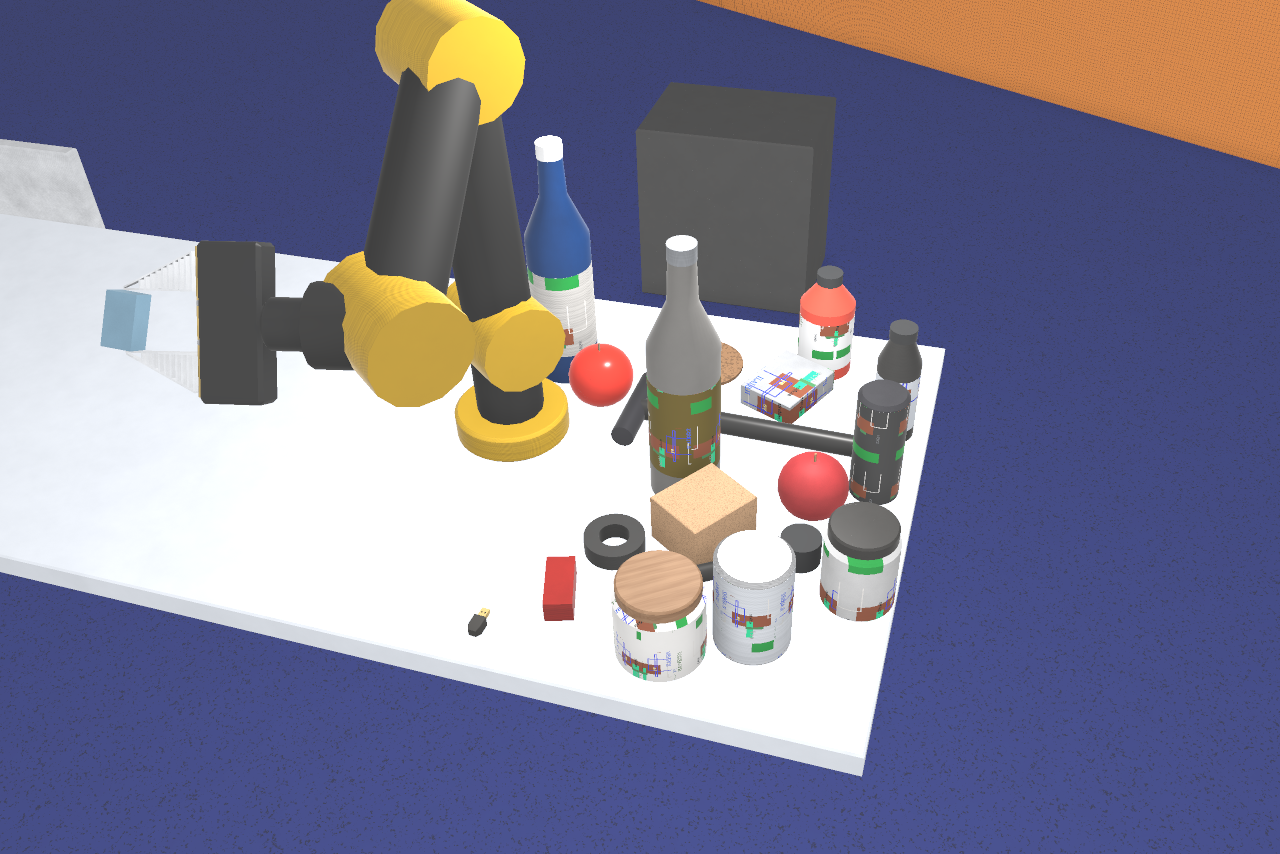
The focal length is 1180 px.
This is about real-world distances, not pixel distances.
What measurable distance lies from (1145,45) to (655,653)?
3214 millimetres

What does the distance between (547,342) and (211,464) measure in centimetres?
42.0

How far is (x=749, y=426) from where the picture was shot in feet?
4.386

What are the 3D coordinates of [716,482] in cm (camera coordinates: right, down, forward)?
(7.9, 5.7, 121.4)

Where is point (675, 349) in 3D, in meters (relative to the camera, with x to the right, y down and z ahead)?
(0.035, -0.075, 1.150)

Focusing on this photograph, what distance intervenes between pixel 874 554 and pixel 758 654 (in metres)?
0.140

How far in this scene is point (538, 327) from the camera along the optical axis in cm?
125.6

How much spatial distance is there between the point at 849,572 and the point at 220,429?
76.9 centimetres

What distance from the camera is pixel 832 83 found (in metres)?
4.040

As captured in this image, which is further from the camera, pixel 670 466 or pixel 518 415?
pixel 518 415

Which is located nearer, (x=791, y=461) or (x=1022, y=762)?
(x=791, y=461)

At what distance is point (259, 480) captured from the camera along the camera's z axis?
1.329 m

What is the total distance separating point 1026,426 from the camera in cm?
258.2

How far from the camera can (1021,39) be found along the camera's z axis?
382.5 cm

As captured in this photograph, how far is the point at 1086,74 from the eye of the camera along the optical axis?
372.8 centimetres

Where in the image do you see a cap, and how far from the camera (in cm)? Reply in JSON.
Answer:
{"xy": [804, 545], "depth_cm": 117.6}

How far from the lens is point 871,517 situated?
3.623 ft

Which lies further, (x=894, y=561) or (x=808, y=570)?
(x=808, y=570)
